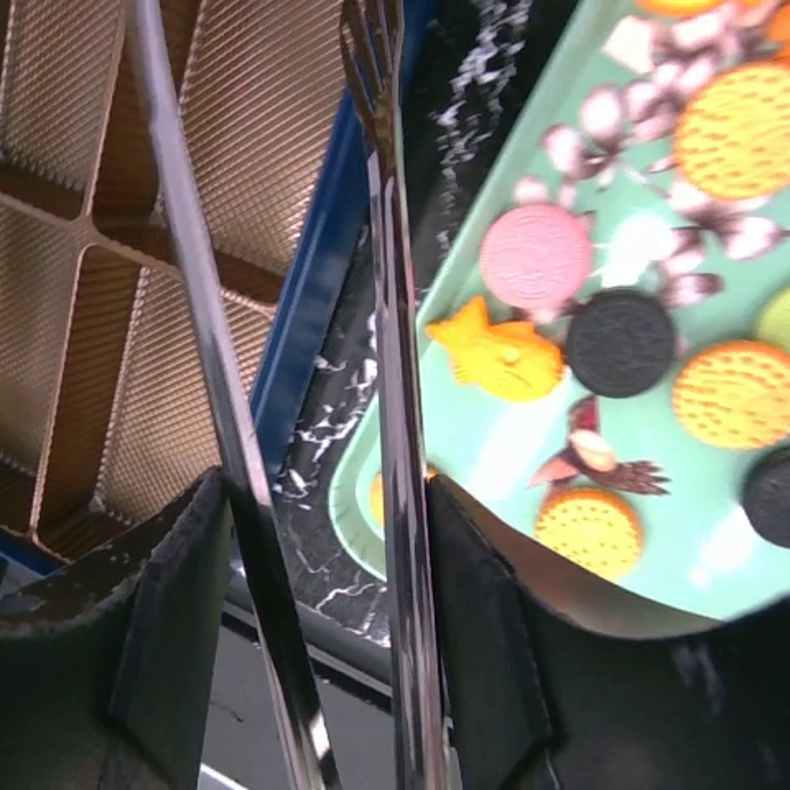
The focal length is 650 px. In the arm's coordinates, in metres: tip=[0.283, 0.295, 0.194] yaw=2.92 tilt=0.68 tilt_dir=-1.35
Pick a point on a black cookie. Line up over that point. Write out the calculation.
Black cookie: at (622, 333)
Spot straight below the gripper: (327, 485)
Error right in the image: about 0.074 m
Error up in the image: about 0.014 m
Image right, in the arm's axes = (cos(yaw), sin(yaw)) = (cos(2.92), sin(2.92)) = (-0.976, 0.220)
Image up, in the arm's axes = (-sin(yaw), cos(yaw)) = (-0.220, -0.976)
Move = error right * image right + error up * image up = 0.074 * (-0.976, 0.220) + 0.014 * (-0.220, -0.976) = (-0.075, 0.003) m
Goal = tip + move = (0.283, 0.295) + (-0.075, 0.003) = (0.208, 0.298) m
Length of the move = sqrt((-0.075)^2 + 0.003^2) = 0.075 m
Lined up to begin with (within 0.02 m)? 0.075 >= 0.02, so no
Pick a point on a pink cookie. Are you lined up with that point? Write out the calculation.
Pink cookie: at (535, 254)
Spot straight below the gripper: (327, 485)
Error right in the image: about 0.036 m
Error up in the image: about 0.045 m
Image right, in the arm's axes = (cos(yaw), sin(yaw)) = (cos(2.92), sin(2.92)) = (-0.976, 0.220)
Image up, in the arm's axes = (-sin(yaw), cos(yaw)) = (-0.220, -0.976)
Move = error right * image right + error up * image up = 0.036 * (-0.976, 0.220) + 0.045 * (-0.220, -0.976) = (-0.045, -0.036) m
Goal = tip + move = (0.283, 0.295) + (-0.045, -0.036) = (0.238, 0.259) m
Length of the move = sqrt((-0.045)^2 + (-0.036)^2) = 0.058 m
Lined up (within 0.02 m)? 0.058 >= 0.02, so no
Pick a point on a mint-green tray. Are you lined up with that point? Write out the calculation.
Mint-green tray: at (708, 566)
Spot straight below the gripper: (327, 485)
Error right in the image: about 0.125 m
Error up in the image: about -0.100 m
Image right, in the arm's axes = (cos(yaw), sin(yaw)) = (cos(2.92), sin(2.92)) = (-0.976, 0.220)
Image up, in the arm's axes = (-sin(yaw), cos(yaw)) = (-0.220, -0.976)
Move = error right * image right + error up * image up = 0.125 * (-0.976, 0.220) + (-0.100) * (-0.220, -0.976) = (-0.100, 0.125) m
Goal = tip + move = (0.283, 0.295) + (-0.100, 0.125) = (0.183, 0.420) m
Length of the move = sqrt((-0.100)^2 + 0.125^2) = 0.160 m
Lined up (within 0.02 m)? 0.160 >= 0.02, so no
